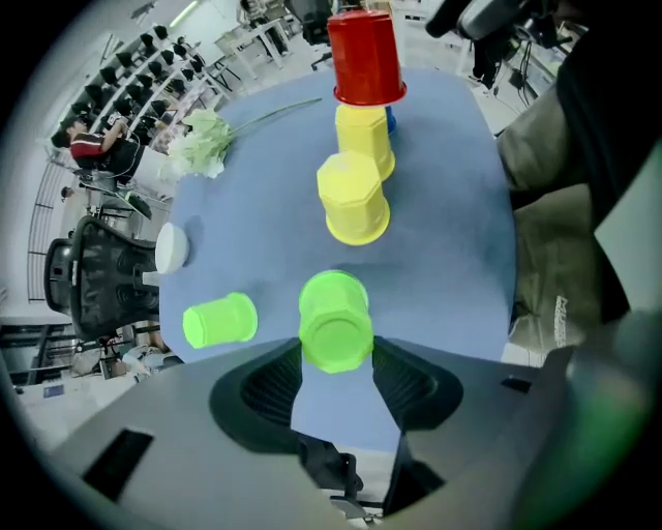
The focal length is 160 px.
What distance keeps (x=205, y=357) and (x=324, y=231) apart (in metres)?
0.329

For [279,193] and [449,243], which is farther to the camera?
[279,193]

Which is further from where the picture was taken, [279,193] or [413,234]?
[279,193]

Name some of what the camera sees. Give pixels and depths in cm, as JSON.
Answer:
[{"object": "bright green cup", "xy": [334, 323], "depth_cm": 9.0}]

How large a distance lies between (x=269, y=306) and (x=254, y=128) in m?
0.348

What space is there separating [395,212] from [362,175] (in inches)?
3.38

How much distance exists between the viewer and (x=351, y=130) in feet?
0.375

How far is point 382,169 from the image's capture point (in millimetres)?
161

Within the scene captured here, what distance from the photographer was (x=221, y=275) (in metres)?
0.223

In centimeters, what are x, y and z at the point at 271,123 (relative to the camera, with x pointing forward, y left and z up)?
(23.1, 12.5, 27.3)

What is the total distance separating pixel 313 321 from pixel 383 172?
177 millimetres

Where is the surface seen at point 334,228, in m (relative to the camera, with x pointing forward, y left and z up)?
(0.169, 0.001, 0.039)

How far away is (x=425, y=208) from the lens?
6.39 inches

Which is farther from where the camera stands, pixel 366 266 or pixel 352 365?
pixel 366 266

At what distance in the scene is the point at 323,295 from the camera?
3.99 inches

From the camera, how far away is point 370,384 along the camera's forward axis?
15.8 centimetres

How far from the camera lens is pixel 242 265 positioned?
0.213 metres

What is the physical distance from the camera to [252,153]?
0.232 metres
